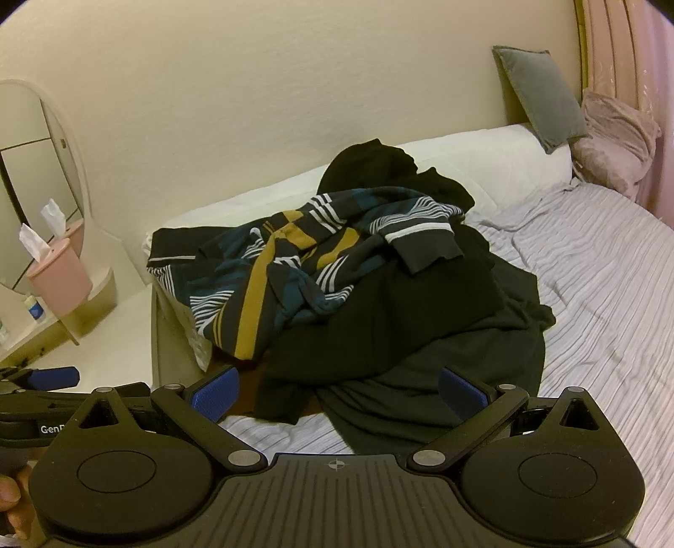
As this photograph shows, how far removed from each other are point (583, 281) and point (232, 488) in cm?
72.8

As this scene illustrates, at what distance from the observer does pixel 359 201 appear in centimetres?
50.6

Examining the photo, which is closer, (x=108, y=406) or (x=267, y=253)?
(x=108, y=406)

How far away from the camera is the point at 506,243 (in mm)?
649

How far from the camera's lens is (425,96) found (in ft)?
2.41

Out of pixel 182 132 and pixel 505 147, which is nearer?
pixel 182 132

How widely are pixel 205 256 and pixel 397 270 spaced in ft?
1.10

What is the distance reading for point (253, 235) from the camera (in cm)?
53.2

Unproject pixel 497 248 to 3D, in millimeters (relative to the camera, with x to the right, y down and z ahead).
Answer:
(339, -103, 624)

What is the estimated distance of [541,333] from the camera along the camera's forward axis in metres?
0.44

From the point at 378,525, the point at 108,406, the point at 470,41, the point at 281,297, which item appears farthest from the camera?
the point at 470,41

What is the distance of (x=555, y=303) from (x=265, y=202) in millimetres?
594

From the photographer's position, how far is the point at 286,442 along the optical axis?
419mm

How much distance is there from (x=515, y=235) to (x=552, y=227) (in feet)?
0.47

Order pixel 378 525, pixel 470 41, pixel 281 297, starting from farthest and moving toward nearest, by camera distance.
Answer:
pixel 470 41 → pixel 281 297 → pixel 378 525

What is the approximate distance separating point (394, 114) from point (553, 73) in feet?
2.18

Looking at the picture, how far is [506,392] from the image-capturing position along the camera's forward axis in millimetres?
83

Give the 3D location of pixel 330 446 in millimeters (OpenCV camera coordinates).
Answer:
(-13, 196, 381)

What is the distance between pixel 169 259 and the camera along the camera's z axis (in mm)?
521

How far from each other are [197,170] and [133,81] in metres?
0.26

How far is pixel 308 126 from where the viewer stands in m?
0.66

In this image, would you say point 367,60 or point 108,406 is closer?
point 108,406

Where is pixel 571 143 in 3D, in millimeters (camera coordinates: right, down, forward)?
(873, -576, 862)
